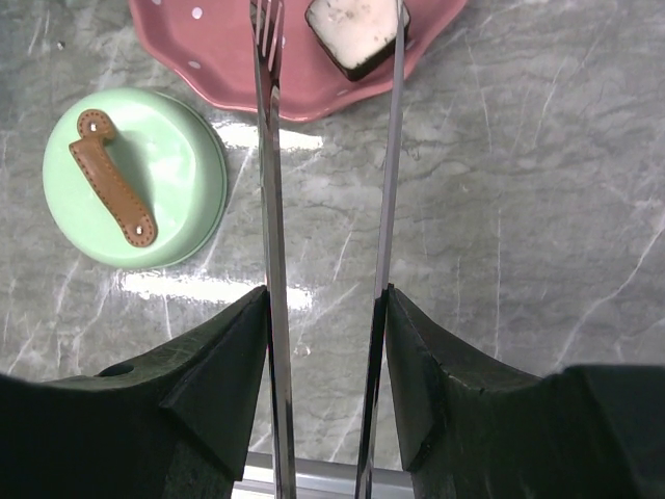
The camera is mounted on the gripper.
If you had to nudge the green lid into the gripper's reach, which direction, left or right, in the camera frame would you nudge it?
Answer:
right
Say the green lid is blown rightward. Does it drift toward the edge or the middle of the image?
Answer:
the middle
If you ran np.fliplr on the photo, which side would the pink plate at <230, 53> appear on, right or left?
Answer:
right
